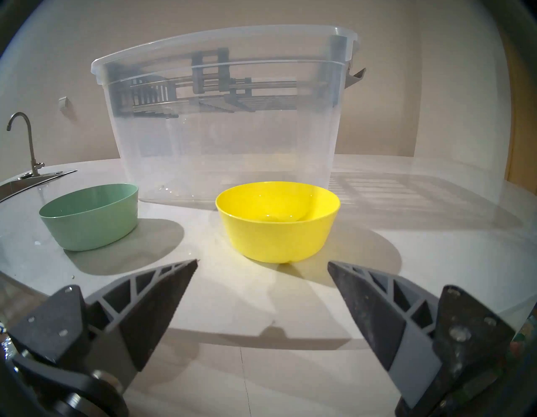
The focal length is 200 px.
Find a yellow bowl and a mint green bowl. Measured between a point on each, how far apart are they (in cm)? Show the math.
Yellow bowl: pixel (263, 233), depth ≈ 15.3 cm
Mint green bowl: pixel (90, 217), depth ≈ 17.5 cm
Offset in the image plane ≈ 16.8 cm
Depth offset = 17.5 - 15.3 = 2.2 cm
Straight-line distance = sqrt(offset in the image plane^2 + depth offset^2) = sqrt(16.8^2 + 2.2^2) = 16.9 cm
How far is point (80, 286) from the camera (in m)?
0.142
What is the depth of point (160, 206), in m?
0.314
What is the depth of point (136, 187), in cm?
24.5
